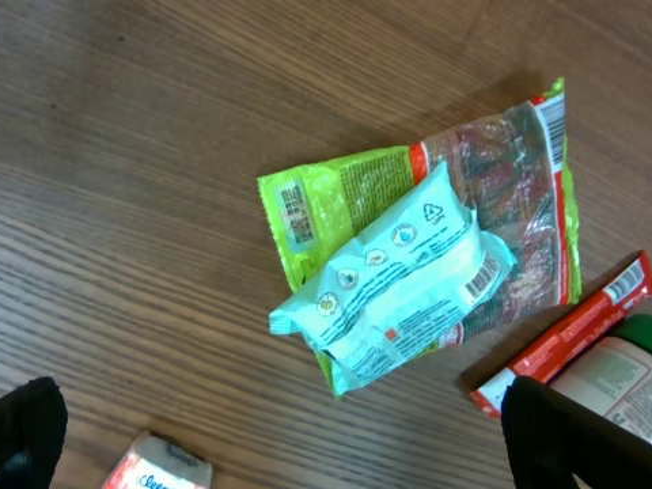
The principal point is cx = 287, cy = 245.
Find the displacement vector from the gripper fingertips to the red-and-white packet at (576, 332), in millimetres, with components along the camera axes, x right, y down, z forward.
[194, 24, 196]
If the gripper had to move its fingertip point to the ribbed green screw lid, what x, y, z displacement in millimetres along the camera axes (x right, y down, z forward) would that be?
[232, 21, 184]
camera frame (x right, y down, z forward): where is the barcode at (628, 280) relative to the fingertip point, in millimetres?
[230, -10, 198]
